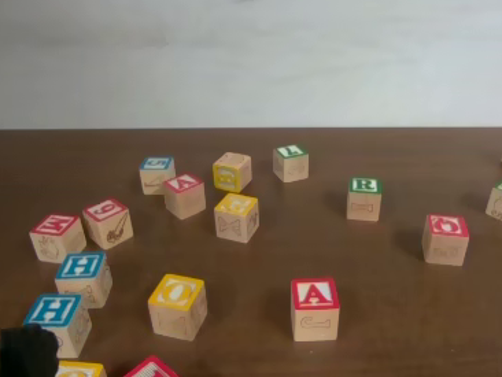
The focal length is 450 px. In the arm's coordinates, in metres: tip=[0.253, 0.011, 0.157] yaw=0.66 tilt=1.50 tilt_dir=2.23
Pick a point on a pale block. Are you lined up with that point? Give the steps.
Pale block: pixel (58, 235)
Going straight down, the gripper lands: below the image
Gap right in the image: about -0.177 m
Gap up in the image: about 0.229 m
Image right, in the arm's axes = (cos(yaw), sin(yaw)) = (cos(0.66), sin(0.66)) = (0.790, 0.613)
Image up, in the arm's axes = (-sin(yaw), cos(yaw)) = (-0.613, 0.790)
Move = gap right * image right + gap up * image up = -0.177 * (0.790, 0.613) + 0.229 * (-0.613, 0.790) = (-0.280, 0.072) m
Goal = tip + move = (0.253, 0.011) + (-0.280, 0.072) = (-0.027, 0.083) m
Distance to move = sqrt((-0.280)^2 + 0.072^2) = 0.289 m
Lined up (within 0.02 m)? 0.289 >= 0.02, so no
